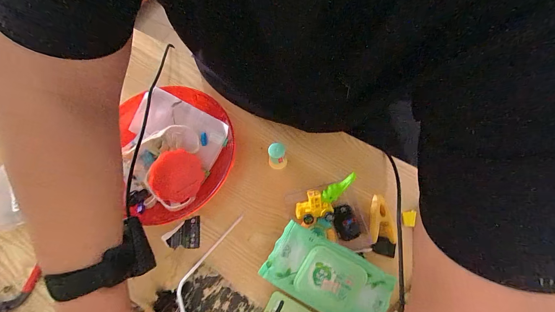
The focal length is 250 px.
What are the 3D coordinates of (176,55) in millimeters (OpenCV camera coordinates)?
(-194, -193, 478)

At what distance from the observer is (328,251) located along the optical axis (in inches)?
11.55

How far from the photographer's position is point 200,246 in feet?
1.159

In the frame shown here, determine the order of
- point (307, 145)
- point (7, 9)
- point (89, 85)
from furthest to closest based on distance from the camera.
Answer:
point (307, 145), point (89, 85), point (7, 9)

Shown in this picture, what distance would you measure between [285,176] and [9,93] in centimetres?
30.7

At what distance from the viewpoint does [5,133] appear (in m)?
0.212

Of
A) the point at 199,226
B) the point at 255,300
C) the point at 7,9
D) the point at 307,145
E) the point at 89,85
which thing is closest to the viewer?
the point at 7,9

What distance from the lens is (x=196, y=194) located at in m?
0.367

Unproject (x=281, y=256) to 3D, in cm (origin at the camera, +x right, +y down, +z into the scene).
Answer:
(0.5, 12.1, 30.2)

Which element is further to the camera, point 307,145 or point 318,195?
point 307,145

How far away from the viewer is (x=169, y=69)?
0.466 m

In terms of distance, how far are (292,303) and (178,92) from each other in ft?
1.147

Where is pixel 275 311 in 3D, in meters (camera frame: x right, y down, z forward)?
(-0.002, 0.187, 0.299)

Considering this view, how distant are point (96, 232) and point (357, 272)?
28.6 cm

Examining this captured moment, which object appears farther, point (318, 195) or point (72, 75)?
point (318, 195)

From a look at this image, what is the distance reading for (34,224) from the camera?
22.5 centimetres

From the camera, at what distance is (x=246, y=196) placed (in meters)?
0.375

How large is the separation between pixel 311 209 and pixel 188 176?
189 millimetres

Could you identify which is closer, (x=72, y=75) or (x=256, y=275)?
(x=72, y=75)

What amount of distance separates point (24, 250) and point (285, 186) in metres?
0.394

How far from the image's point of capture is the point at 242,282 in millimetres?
336

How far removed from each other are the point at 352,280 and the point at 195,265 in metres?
0.207

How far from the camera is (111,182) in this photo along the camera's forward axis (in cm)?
26.9
